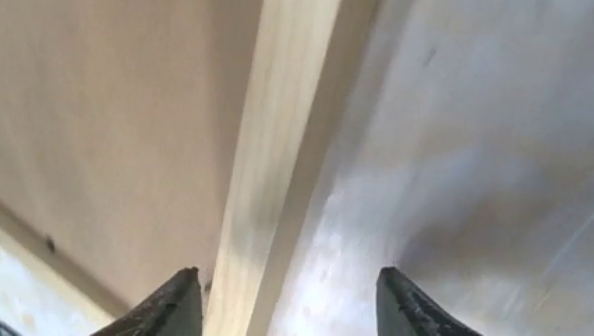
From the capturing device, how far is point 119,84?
0.168 meters

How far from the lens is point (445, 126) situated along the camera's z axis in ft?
0.396

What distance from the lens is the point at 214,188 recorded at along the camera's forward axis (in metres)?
0.167

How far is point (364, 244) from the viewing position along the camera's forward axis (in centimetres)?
15.2

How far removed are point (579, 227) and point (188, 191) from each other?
10.4 cm

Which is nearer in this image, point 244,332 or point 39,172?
point 244,332

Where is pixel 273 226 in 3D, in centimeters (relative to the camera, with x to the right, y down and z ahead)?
(-0.6, 1.5, 15.2)

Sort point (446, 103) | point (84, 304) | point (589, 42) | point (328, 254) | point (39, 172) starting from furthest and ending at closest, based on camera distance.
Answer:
point (84, 304) > point (39, 172) > point (328, 254) > point (446, 103) > point (589, 42)

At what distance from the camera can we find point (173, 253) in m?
0.196

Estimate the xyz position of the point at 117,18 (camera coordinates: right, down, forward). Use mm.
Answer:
(-45, -37, 154)

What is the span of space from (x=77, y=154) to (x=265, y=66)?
98 millimetres

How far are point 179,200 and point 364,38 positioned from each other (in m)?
0.083

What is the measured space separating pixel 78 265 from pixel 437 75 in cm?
18.3

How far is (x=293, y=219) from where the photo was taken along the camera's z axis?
0.156 m

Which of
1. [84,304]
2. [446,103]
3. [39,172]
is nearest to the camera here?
[446,103]

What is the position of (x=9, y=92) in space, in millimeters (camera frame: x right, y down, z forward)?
(-97, -25, 205)

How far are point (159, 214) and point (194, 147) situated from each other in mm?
36

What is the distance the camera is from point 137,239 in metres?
0.205

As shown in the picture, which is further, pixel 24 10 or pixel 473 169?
pixel 24 10

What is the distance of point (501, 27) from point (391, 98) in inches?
1.08

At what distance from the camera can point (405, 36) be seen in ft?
0.379

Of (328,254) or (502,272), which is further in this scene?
(328,254)

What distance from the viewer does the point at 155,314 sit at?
0.355 feet
